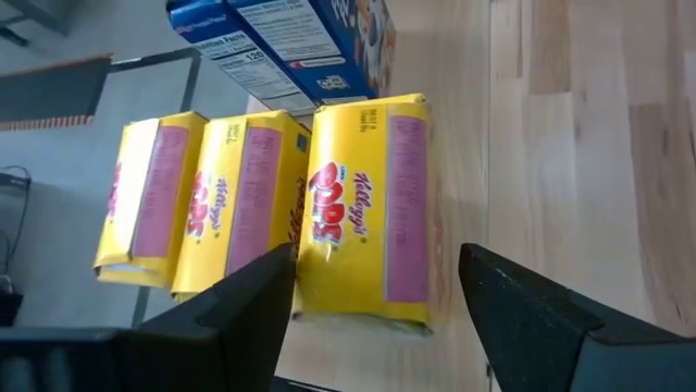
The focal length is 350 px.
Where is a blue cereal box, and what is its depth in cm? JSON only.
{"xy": [330, 36], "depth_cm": 17.6}
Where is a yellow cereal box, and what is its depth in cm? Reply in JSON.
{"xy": [160, 142], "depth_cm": 14.3}
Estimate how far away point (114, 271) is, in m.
0.135
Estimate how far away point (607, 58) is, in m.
0.341
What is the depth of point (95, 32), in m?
2.415
